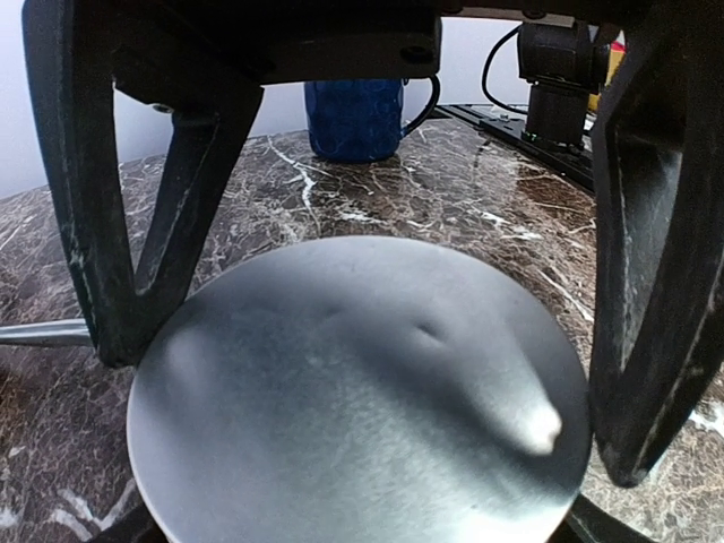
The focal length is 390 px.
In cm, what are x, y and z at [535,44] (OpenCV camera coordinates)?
(16.2, -20.2, 27.8)

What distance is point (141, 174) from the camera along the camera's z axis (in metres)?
0.34

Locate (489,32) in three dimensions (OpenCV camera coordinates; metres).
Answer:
(0.201, -0.356, 0.476)

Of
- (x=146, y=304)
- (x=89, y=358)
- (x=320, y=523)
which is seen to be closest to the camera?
(x=320, y=523)

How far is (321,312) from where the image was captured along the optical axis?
7.3cm

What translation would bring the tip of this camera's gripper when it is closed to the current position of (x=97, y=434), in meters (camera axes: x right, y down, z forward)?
(-0.100, 0.008, 0.025)

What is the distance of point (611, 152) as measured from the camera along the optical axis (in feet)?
0.20

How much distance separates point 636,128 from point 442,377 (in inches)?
2.36

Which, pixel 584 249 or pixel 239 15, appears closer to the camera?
pixel 239 15

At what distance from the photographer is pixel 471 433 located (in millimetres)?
52

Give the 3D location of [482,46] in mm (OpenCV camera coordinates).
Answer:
(191, -334, 488)

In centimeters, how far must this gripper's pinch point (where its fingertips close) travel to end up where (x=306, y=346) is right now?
5.0

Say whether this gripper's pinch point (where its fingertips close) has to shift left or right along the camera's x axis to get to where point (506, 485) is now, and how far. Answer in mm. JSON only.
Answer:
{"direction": "right", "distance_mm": 18}

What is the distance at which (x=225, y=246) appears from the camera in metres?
0.22

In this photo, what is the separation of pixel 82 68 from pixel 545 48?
13.87 inches

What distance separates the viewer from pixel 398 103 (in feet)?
1.03

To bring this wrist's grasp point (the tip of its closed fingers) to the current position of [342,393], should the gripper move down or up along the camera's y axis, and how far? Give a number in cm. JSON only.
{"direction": "up", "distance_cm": 3.5}

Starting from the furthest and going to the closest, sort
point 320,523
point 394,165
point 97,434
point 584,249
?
point 394,165
point 584,249
point 97,434
point 320,523

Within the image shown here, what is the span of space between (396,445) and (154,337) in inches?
2.07

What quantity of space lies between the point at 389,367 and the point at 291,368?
1.6cm

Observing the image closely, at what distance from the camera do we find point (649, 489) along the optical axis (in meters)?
0.09

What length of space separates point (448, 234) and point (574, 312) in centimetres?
8.9

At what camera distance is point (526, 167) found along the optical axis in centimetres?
32.1

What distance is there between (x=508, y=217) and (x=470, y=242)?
4.8 cm

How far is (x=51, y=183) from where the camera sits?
0.168ft

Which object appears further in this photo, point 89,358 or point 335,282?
point 89,358

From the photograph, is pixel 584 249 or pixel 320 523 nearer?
pixel 320 523
